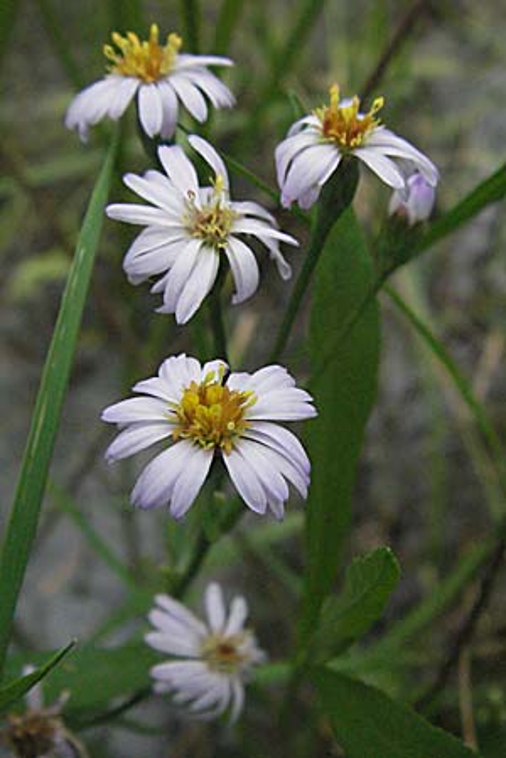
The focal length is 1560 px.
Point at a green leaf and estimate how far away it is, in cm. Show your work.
Position in the image: (338, 405)
Edge pixels: (304, 640), (351, 213)
Apparent size = √((351 - 304)² + (640 - 213)²) = 430 px
Physical size ≈ 6.2 cm
Depth = focal length × physical size / apparent size = 1560 × 6.2 / 430 = 22.5 cm
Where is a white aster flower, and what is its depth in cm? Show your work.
Position in the image: (215, 433)
Edge pixels: (102, 416), (299, 442)
Apparent size = √((299 - 102)² + (442 - 416)²) = 199 px
Physical size ≈ 2.3 cm
Depth = focal length × physical size / apparent size = 1560 × 2.3 / 199 = 18.0 cm
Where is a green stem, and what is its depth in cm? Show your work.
Position in the image: (321, 231)
Edge pixels: (272, 361), (351, 159)
Apparent size = √((351 - 272)² + (361 - 159)²) = 217 px
Physical size ≈ 2.8 cm
Depth = focal length × physical size / apparent size = 1560 × 2.8 / 217 = 20.1 cm
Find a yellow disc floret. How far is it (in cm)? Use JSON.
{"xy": [211, 413], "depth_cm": 18.1}
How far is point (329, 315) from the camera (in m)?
0.220
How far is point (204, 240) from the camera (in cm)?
19.5
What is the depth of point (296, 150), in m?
0.197
